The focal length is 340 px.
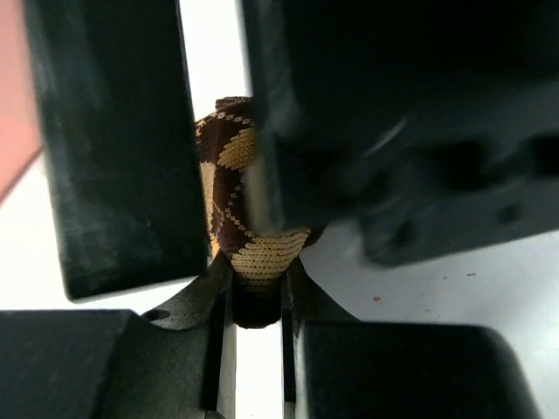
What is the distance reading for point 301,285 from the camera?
9.7 cm

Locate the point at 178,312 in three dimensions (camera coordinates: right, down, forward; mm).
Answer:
(-22, 22, 76)

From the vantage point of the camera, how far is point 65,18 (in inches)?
1.77

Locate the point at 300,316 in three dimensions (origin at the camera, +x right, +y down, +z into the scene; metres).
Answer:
(0.005, 0.023, 0.074)

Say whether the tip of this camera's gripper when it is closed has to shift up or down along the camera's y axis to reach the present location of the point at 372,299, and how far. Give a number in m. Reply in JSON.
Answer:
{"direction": "down", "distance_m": 0.021}

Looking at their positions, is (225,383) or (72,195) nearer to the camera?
(72,195)

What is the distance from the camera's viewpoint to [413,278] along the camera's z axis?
14.7 cm

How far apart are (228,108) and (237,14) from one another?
0.107m

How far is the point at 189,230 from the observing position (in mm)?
51

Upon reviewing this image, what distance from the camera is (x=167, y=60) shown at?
0.050 metres

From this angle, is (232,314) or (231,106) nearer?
(232,314)

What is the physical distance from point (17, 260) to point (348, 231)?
0.687ft

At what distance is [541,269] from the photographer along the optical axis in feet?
0.440

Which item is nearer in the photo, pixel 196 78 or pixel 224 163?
pixel 224 163

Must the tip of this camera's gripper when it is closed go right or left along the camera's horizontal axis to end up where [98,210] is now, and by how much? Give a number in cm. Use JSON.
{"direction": "left", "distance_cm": 1.8}

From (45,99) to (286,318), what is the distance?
6.0 cm

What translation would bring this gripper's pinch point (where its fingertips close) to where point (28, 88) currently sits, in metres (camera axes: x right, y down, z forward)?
(-0.133, -0.086, 0.039)

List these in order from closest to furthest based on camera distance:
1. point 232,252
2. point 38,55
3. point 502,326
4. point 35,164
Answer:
point 38,55 < point 232,252 < point 502,326 < point 35,164

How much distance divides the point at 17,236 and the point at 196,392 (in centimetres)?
22.1

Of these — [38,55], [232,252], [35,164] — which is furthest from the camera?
[35,164]

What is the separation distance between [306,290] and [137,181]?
0.060 m

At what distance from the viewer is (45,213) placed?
0.704 ft

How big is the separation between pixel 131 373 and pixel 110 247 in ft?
0.055

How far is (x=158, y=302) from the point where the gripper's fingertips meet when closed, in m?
0.075

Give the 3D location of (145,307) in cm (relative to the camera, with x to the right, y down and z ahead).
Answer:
(-7.2, 5.2, 18.6)

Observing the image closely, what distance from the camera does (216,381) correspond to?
6.9cm

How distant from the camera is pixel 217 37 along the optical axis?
0.631 ft
